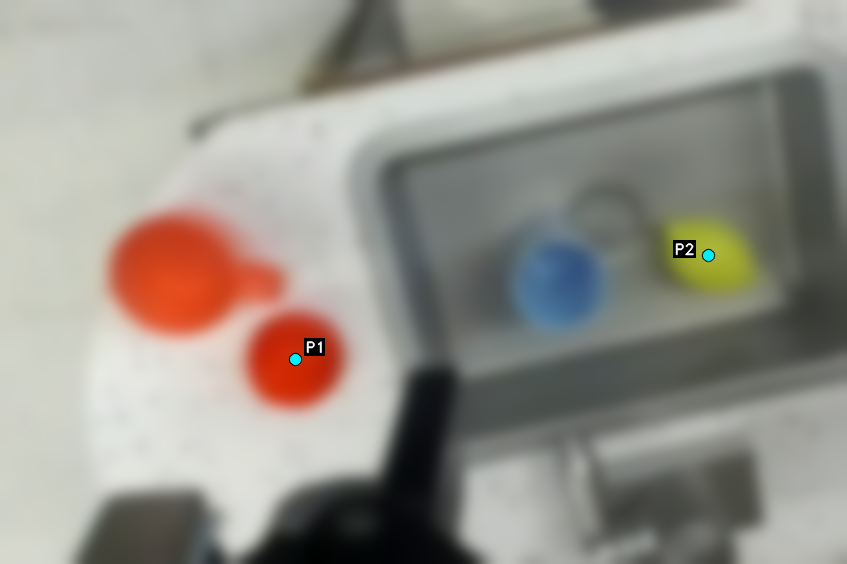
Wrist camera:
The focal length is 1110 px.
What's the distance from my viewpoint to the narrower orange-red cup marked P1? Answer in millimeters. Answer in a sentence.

The depth at the narrower orange-red cup marked P1 is 527 millimeters.

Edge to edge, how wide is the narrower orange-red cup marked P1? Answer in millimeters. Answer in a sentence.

The real width of the narrower orange-red cup marked P1 is roughly 48 millimeters.

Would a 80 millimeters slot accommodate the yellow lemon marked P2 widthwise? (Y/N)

Y

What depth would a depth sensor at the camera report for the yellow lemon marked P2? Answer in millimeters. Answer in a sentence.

The estimated depth of the yellow lemon marked P2 from the camera is 593 millimeters.

